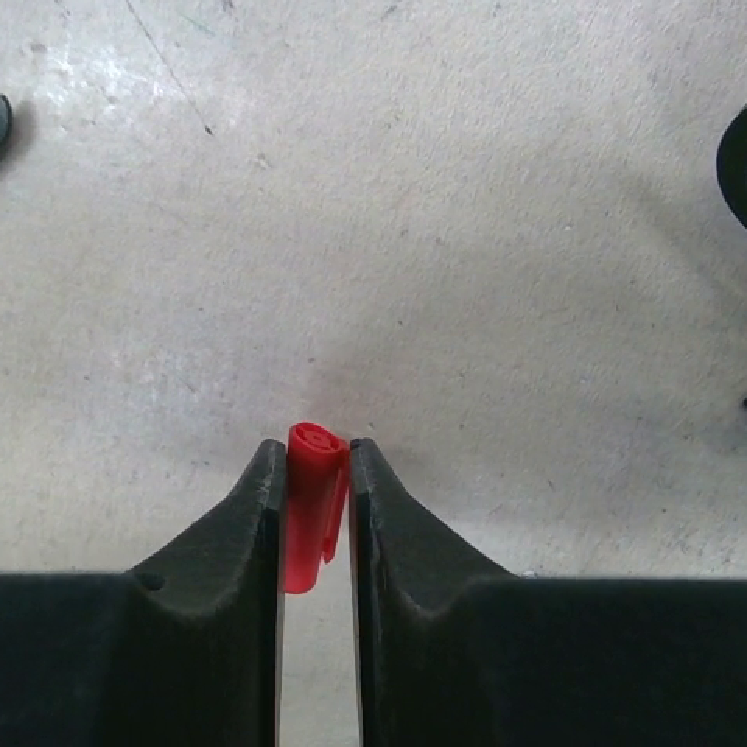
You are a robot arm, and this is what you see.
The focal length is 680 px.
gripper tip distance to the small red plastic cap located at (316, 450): 13 mm
